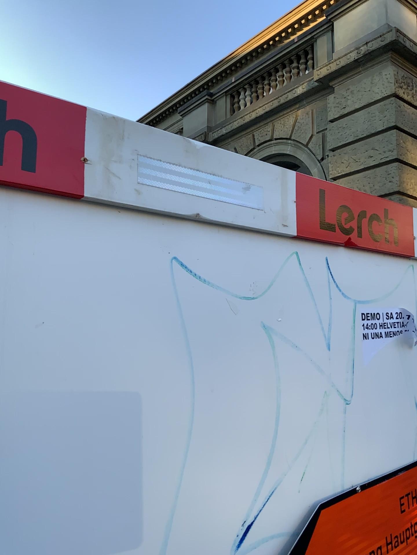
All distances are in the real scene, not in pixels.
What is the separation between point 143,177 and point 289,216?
374 millimetres

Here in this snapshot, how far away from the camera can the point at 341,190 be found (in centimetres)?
115

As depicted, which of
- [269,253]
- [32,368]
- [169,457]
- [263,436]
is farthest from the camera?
[269,253]

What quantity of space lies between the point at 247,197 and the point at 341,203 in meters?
0.33

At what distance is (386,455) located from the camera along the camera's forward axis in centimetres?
119

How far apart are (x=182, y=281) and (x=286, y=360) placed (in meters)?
0.31

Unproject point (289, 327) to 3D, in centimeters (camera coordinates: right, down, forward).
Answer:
(18, 12, 102)

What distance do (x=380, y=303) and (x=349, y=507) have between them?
511mm

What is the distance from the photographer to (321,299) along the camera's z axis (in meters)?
1.10

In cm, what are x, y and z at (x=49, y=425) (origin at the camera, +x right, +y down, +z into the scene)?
(-23, 22, 68)

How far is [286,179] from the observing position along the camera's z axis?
103 cm

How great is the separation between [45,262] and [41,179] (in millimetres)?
123

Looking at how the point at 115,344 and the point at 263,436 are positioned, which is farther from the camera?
the point at 263,436

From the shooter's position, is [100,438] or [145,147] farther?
[145,147]

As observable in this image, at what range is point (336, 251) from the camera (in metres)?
1.16

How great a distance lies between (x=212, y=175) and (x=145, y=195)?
155mm

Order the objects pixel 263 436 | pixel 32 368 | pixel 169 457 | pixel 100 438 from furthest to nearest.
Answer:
pixel 263 436, pixel 169 457, pixel 100 438, pixel 32 368

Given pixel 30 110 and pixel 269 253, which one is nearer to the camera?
pixel 30 110

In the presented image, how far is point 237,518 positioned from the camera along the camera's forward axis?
0.88 meters

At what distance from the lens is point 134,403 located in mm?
763

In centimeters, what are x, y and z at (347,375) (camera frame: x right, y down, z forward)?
(34, 25, 112)

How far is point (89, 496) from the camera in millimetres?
701

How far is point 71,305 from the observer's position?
2.36ft
